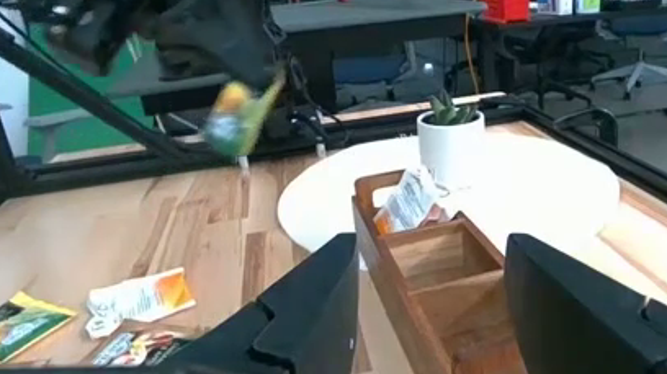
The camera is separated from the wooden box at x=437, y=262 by 16 inches.
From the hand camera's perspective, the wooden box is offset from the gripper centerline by 6 inches down.
